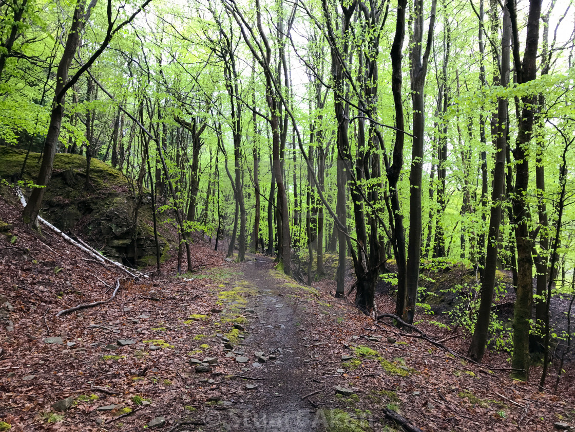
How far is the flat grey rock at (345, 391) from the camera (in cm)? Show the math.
Opposite edges: (334, 388), (354, 394)
Actual span ≈ 27.0 cm
Span in the image = √((354 − 334)² + (394 − 388)²) = 21 px
Focal length ≈ 310 px
Depth = focal length × actual span ÷ span in the image = 310 × 27.0 ÷ 21 = 398.6 cm
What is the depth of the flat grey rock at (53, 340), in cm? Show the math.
Opposite edges: (43, 340), (62, 340)
Actual span ≈ 30.3 cm
Span in the image = 62 − 43 = 19 px
Depth = focal length × actual span ÷ span in the image = 310 × 30.3 ÷ 19 = 494.4 cm
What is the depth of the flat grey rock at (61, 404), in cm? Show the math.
Opposite edges: (53, 408), (73, 398)
Actual span ≈ 23.8 cm
Span in the image = √((73 − 53)² + (408 − 398)²) = 22 px
Depth = focal length × actual span ÷ span in the image = 310 × 23.8 ÷ 22 = 335.4 cm
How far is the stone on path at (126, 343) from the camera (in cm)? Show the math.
Opposite edges: (117, 342), (135, 342)
Actual span ≈ 31.1 cm
Span in the image = 135 − 117 = 18 px
Depth = focal length × actual span ÷ span in the image = 310 × 31.1 ÷ 18 = 535.6 cm
